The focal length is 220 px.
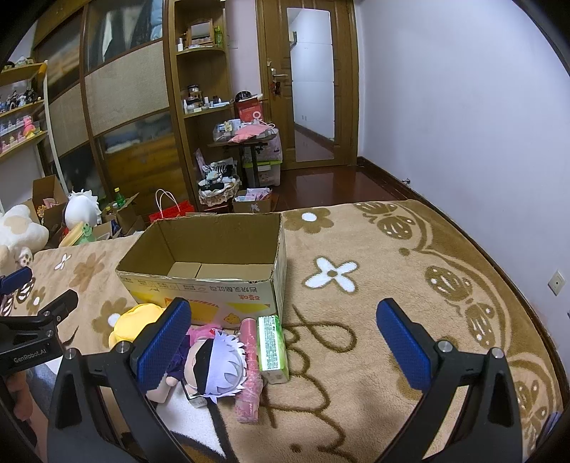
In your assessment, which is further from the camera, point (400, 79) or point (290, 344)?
point (400, 79)

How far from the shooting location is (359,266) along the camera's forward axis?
37.2 cm

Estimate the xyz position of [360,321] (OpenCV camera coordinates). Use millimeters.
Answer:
(109, 123, 287)

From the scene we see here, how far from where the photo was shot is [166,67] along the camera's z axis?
2.868 feet

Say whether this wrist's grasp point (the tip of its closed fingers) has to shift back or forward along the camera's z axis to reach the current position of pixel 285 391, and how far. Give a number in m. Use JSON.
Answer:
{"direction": "forward", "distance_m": 0.091}

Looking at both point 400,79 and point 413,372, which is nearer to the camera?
point 413,372

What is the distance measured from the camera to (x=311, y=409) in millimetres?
198

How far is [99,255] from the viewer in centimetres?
45.9

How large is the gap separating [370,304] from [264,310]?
0.530 ft

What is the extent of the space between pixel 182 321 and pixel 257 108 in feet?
5.910

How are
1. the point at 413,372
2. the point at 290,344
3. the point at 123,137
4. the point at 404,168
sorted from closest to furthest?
the point at 413,372 < the point at 290,344 < the point at 123,137 < the point at 404,168

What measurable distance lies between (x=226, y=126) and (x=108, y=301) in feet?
4.001

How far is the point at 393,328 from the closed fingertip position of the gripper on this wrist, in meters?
0.067

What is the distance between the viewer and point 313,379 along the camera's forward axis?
0.231 m

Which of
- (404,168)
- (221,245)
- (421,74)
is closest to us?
(221,245)

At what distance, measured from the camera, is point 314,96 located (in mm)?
1724

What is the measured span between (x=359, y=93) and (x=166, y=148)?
1780 mm

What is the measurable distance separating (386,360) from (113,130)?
1735mm

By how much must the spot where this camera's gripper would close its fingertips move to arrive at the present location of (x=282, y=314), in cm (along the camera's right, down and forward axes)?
(-0.4, 7.7, 17.6)

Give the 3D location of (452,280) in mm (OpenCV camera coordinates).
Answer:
(315, 83, 317)

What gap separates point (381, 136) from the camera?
167.9 cm

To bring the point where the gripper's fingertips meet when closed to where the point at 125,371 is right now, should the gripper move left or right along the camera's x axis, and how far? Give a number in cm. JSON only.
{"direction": "left", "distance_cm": 5.3}

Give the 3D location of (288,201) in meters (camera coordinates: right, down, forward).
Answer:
(0.033, -0.254, 1.595)

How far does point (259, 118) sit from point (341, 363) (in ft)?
5.716

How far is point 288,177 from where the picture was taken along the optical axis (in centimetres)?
193.9

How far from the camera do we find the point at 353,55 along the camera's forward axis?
4.800 ft
